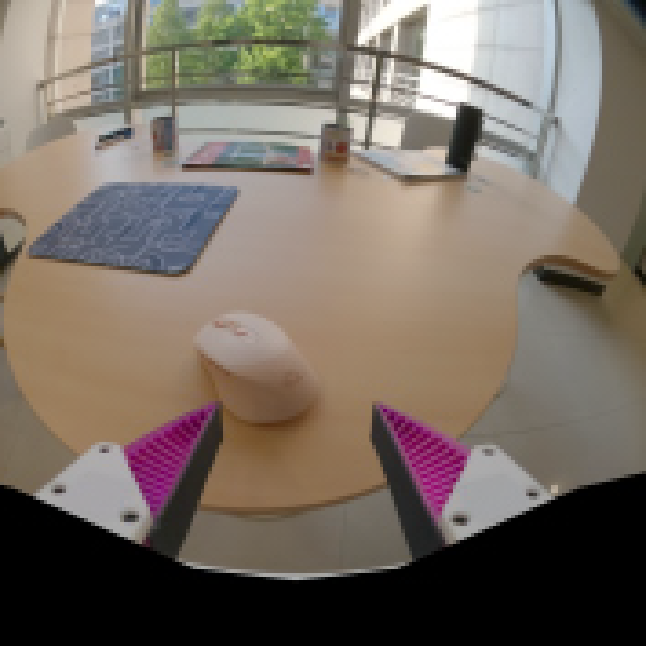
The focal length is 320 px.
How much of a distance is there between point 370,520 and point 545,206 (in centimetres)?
110.7

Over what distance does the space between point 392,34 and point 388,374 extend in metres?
2.152

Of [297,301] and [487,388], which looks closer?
[487,388]

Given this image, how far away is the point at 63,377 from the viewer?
0.214m

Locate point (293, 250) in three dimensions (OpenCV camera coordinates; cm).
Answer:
(-3.6, -9.2, 39.4)

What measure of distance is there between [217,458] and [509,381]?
1.430 m

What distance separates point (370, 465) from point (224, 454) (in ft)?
0.346

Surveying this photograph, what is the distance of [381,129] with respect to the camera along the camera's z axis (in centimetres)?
176.8

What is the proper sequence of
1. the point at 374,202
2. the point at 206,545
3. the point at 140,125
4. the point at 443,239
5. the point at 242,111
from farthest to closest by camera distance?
the point at 242,111, the point at 140,125, the point at 206,545, the point at 374,202, the point at 443,239

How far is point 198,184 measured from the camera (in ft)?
1.650

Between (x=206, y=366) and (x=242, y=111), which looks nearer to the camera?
(x=206, y=366)

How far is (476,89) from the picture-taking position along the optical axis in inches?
60.50

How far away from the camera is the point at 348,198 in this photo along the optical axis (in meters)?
0.528

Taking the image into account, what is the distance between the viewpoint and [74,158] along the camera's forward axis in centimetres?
62.6

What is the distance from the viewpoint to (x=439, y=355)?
301 millimetres

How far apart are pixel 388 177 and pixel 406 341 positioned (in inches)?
19.00

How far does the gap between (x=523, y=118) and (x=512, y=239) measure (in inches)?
80.98

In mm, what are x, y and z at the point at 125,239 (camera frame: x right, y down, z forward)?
(-266, -109, 362)

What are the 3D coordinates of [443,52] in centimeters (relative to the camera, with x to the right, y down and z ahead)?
(87.5, -175.9, 142.5)

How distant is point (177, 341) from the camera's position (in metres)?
0.269

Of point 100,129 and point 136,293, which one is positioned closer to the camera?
point 136,293

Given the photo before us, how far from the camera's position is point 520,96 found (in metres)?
1.440

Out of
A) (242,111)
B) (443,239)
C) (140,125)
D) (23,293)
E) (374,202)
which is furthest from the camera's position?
(242,111)
